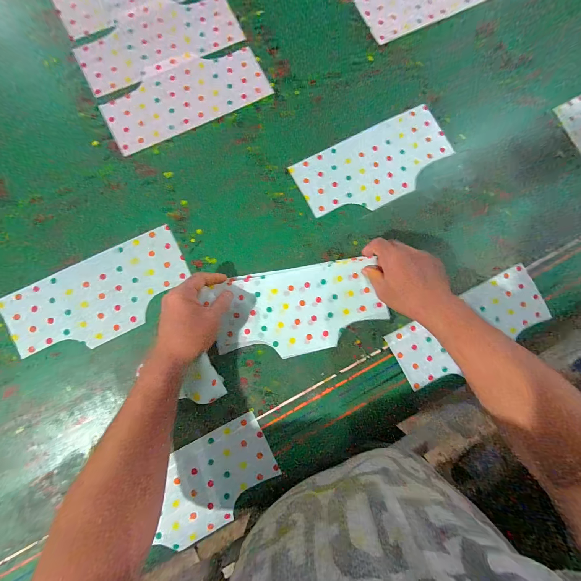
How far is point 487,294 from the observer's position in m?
0.472

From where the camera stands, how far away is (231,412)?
0.420 metres

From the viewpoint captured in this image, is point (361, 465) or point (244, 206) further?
point (244, 206)

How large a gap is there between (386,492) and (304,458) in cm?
17.5

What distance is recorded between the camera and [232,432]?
42.0cm

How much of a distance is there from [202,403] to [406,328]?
34.7 cm

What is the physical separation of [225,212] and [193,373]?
10.46 inches

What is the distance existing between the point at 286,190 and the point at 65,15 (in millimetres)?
524

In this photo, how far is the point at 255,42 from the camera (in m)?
0.502

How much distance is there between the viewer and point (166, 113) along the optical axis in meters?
0.477

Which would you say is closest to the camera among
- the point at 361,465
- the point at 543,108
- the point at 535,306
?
the point at 361,465

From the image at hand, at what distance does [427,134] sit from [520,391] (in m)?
0.454

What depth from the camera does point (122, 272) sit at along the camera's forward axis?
44.3 centimetres

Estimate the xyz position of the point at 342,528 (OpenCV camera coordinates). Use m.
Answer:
(0.050, 0.230, 0.258)

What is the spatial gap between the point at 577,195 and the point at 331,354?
53.8 centimetres

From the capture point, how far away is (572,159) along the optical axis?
518mm

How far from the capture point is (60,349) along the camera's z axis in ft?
1.404

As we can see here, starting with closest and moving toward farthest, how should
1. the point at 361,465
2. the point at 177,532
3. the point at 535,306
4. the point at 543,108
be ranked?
the point at 361,465, the point at 177,532, the point at 535,306, the point at 543,108

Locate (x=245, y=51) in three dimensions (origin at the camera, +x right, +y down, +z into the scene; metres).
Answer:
(-0.083, -0.447, 0.499)

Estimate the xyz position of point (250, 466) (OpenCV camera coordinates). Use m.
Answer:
(-0.063, 0.277, 0.421)

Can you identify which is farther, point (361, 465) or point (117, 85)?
point (117, 85)

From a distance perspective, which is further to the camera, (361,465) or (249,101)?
(249,101)

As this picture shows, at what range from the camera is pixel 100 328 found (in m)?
0.428
